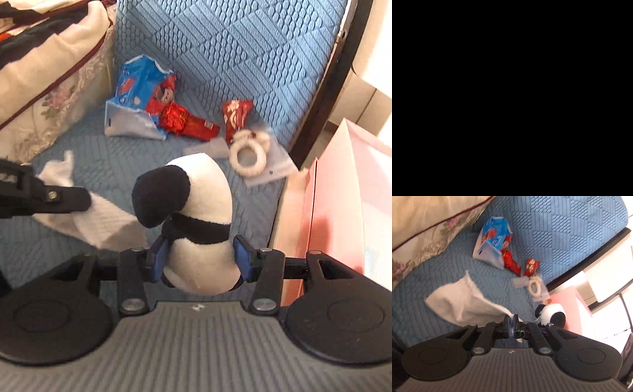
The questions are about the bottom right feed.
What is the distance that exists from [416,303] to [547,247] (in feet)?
1.257

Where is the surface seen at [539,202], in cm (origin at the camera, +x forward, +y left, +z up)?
(24.1, -7.8, 25.0)

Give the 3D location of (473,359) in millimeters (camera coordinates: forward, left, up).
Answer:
(50, 21, -37)

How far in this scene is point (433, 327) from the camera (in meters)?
0.143

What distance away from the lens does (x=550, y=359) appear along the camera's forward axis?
5.0 centimetres

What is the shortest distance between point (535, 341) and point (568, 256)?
1.190 feet

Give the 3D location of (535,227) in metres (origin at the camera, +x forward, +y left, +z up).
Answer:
(0.305, -0.072, 0.194)

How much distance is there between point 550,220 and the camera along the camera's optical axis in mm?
276

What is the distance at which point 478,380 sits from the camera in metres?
0.036

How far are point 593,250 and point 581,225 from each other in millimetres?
98

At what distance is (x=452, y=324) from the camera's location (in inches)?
6.36

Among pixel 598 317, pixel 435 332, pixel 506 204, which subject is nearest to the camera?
pixel 435 332

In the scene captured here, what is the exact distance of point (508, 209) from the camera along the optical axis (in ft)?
0.865

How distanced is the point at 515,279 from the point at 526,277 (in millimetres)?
59

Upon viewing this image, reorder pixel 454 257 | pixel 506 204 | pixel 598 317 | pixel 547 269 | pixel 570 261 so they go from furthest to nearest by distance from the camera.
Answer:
pixel 598 317 → pixel 547 269 → pixel 570 261 → pixel 506 204 → pixel 454 257

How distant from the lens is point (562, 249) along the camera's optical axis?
0.335m

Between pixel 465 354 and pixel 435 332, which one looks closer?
pixel 465 354

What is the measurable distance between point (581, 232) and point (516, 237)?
21.7 centimetres

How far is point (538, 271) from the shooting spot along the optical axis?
0.408 meters

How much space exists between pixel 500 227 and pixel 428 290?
0.835 ft

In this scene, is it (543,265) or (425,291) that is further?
(543,265)

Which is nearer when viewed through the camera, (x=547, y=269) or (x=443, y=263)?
(x=443, y=263)

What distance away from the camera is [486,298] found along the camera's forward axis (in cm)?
24.0
